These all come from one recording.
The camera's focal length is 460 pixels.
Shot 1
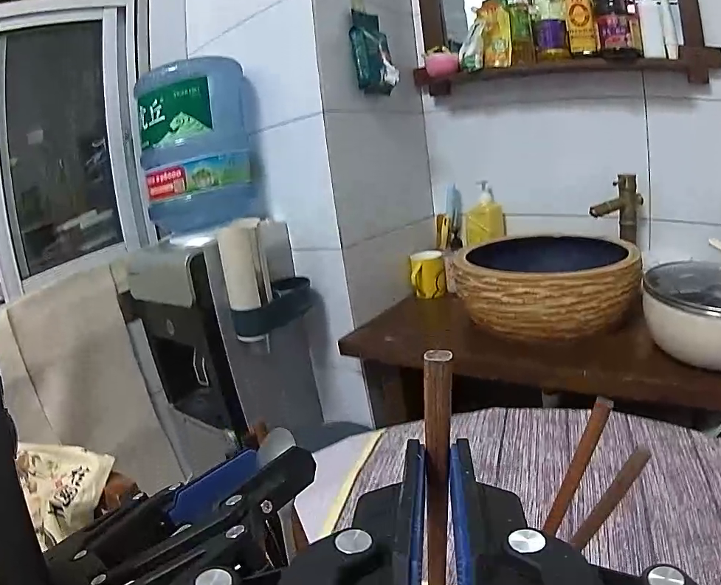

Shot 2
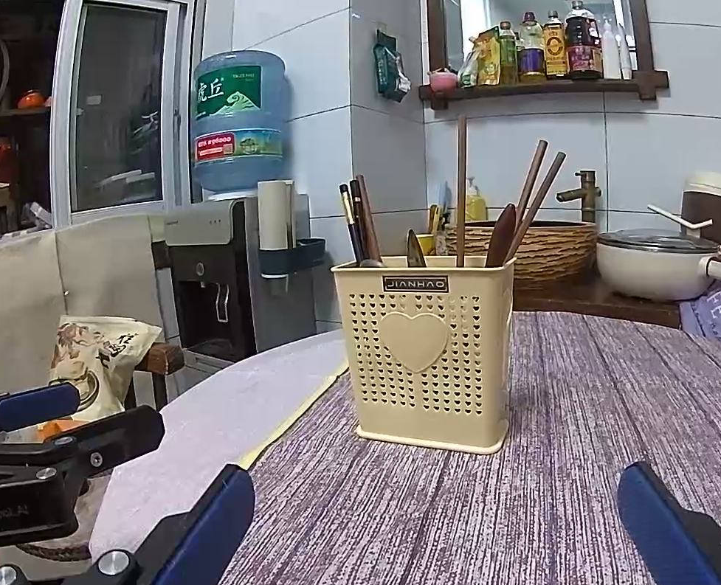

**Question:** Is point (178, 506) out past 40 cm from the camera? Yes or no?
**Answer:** No.

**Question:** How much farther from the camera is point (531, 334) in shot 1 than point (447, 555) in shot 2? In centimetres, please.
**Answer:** 51.5 cm.

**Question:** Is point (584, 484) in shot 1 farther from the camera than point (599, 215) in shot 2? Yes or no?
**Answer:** No.

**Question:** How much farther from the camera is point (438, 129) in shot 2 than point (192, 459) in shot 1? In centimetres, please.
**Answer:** 24.5 cm.

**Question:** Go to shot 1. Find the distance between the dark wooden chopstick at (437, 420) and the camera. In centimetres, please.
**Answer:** 12.8 cm.

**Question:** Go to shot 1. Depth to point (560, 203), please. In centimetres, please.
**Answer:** 103.2 cm.

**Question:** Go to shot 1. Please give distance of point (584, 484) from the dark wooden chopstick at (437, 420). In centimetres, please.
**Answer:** 40.2 cm.

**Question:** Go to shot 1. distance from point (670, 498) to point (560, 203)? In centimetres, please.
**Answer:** 82.4 cm.

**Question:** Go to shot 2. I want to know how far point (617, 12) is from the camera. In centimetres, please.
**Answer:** 101.1 cm.

